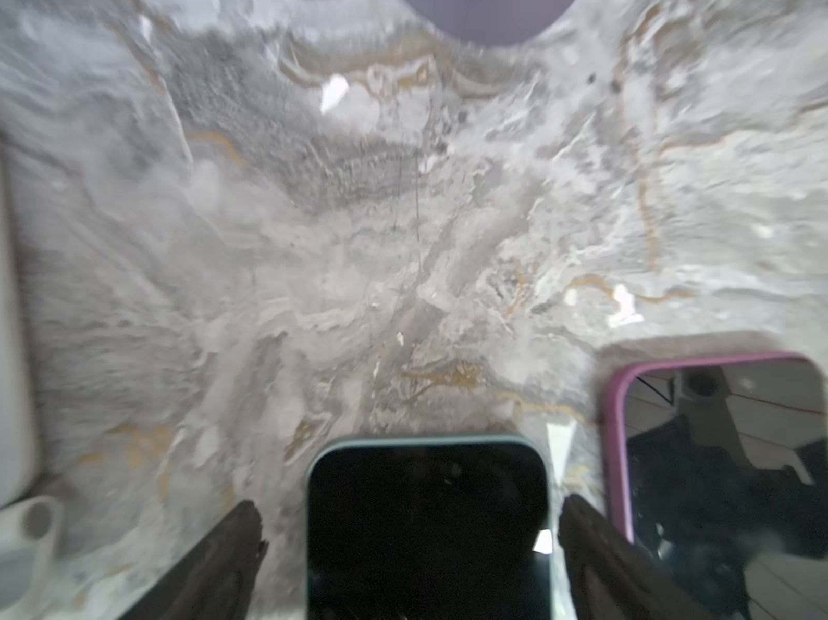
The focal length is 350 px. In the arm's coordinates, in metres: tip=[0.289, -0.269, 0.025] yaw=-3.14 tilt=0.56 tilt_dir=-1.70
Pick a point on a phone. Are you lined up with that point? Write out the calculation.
Phone: at (428, 541)
Where the gripper would land: (404, 507)
Gap right in the picture ≈ 0.007 m
Gap up in the picture ≈ -0.009 m
Picture right, in the arm's axes = (cos(yaw), sin(yaw)) = (cos(-3.14), sin(-3.14)) = (-1.000, -0.002)
Picture up, in the arm's axes = (-sin(yaw), cos(yaw)) = (0.002, -1.000)
Move = gap right × picture right + gap up × picture up = 0.007 × (-1.000, -0.002) + (-0.009) × (0.002, -1.000) = (-0.007, 0.009) m
Goal = tip + move = (0.289, -0.269) + (-0.007, 0.009) = (0.282, -0.260) m
Distance to move = √((-0.007)² + 0.009²) = 0.011 m
Lined up (within 0.02 m)? 0.011 < 0.02, so yes
